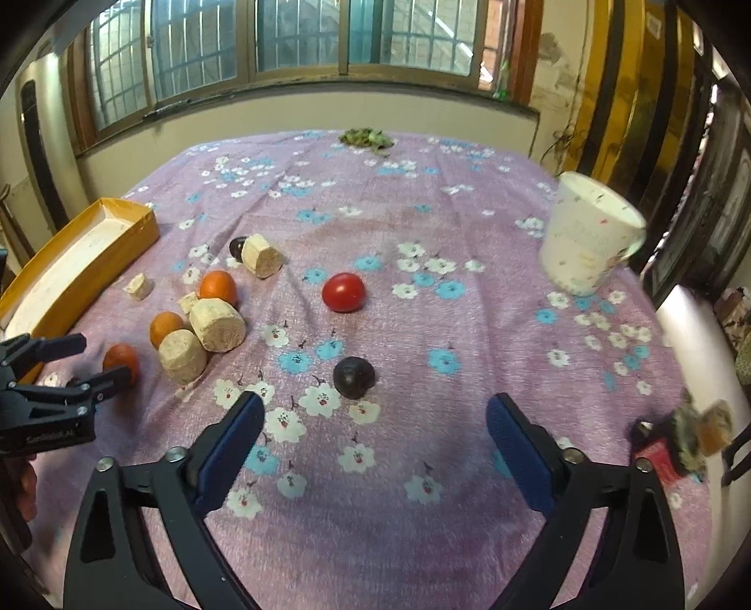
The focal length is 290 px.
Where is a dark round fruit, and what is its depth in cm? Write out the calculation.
Location: (353, 373)
Opposite edges: (339, 391), (367, 361)
Size in the image = √((367 - 339)² + (391 - 361)²) = 41 px
True size ≈ 2.5 cm
Depth = focal length · true size / size in the image = 290 · 2.5 / 41 = 17.7 cm
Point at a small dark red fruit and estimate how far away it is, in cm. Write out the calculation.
Location: (342, 293)
Opposite edges: (321, 292), (366, 292)
Size in the image = 366 - 321 = 45 px
True size ≈ 3.3 cm
Depth = focal length · true size / size in the image = 290 · 3.3 / 45 = 21.3 cm
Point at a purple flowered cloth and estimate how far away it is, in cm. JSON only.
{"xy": [384, 500], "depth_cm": 13.2}
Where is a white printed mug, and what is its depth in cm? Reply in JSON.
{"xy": [595, 229], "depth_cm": 18.7}
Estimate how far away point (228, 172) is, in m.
0.421
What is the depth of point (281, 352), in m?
0.193
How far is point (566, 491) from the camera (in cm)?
5.0
